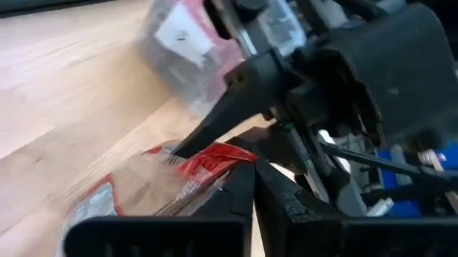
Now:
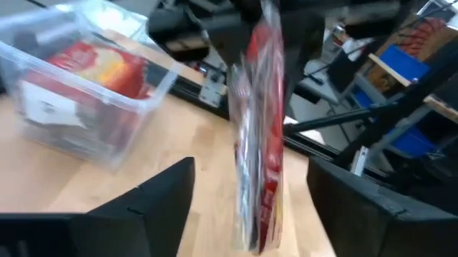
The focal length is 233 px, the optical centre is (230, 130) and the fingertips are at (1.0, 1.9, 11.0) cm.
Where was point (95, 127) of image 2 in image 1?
[208, 73]
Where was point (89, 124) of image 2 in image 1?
[207, 69]
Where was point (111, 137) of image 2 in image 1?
[215, 89]
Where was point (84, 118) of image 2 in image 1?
[209, 61]
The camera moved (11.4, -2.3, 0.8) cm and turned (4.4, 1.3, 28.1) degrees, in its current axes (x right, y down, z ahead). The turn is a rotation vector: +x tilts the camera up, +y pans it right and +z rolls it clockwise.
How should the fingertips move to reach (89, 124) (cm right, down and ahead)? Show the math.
In image 1: (207, 69)
Lens distortion: small
Without the rotation = (207, 69) rotated by (-4.4, -1.3, -28.1) degrees = (181, 106)
Parallax in x = 181 − 89 = 92 px
Pixels from centre = 181 − 230 = -49 px
Depth = (focal length × move right − pixels from centre × move ahead) ÷ parallax = (233 × 11.4 − (-49) × 0.8) ÷ 92 = (2656.2 − (-39.2)) ÷ 92 = 2695.4 ÷ 92 = 29.3 cm
Right of the camera ≈ -18.0 cm
Down from the camera ≈ -0.8 cm
From the fingertips = (right, down, depth) − fingertips = (-18.0, -0.8, 29.3) − (1.0, 1.9, 11.0) = (-19.0, -2.7, 18.3) cm
Between the fingers? no
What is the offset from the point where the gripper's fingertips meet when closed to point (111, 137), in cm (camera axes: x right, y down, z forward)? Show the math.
In image 1: (215, 89)
Lens distortion: small
Without the rotation = (215, 89) rotated by (-4.4, -1.3, -28.1) degrees = (197, 119)
Parallax in x = 197 − 111 = 86 px
Pixels from centre = 197 − 230 = -33 px
Depth = (focal length × move right − pixels from centre × move ahead) ÷ parallax = (233 × 11.4 − (-33) × 0.8) ÷ 86 = (2656.2 − (-26.4)) ÷ 86 = 2682.6 ÷ 86 = 31.2 cm
Right of the camera ≈ -16.1 cm
Down from the camera ≈ 0.9 cm
From the fingertips = (right, down, depth) − fingertips = (-16.1, 0.9, 31.2) − (1.0, 1.9, 11.0) = (-17.1, -1.0, 20.2) cm
Between the fingers? no
